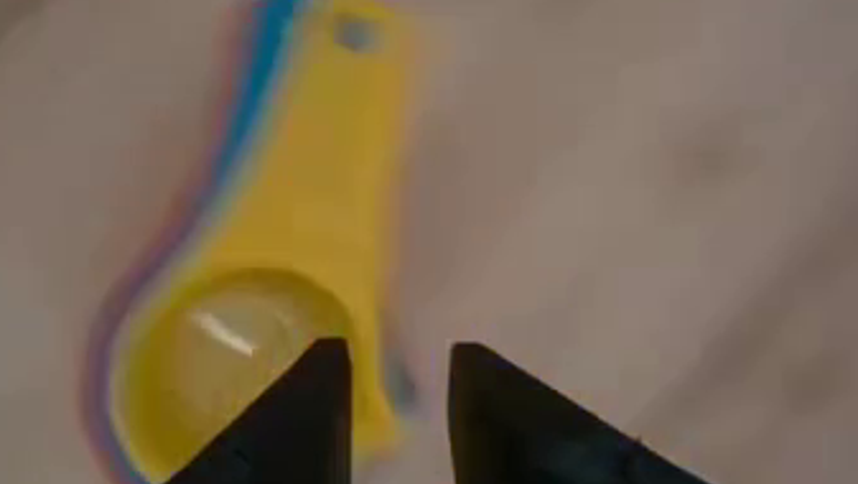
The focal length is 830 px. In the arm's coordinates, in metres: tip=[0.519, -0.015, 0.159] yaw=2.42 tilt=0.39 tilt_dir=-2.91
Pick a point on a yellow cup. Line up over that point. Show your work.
Yellow cup: pixel (258, 340)
Where the gripper would land: (259, 290)
Offset right in the image ~ -0.007 m
Offset up in the image ~ -0.009 m
Image right, in the arm's axes = (cos(yaw), sin(yaw)) = (cos(2.42), sin(2.42)) = (-0.751, 0.661)
Image up, in the arm's axes = (-sin(yaw), cos(yaw)) = (-0.661, -0.751)
Move = offset right * image right + offset up * image up = -0.007 * (-0.751, 0.661) + (-0.009) * (-0.661, -0.751) = (0.011, 0.002) m
Goal = tip + move = (0.519, -0.015) + (0.011, 0.002) = (0.530, -0.013) m
Length of the move = sqrt(0.011**2 + 0.002**2) = 0.011 m
Lined up before moving (within 0.02 m)? 0.011 < 0.02, so yes
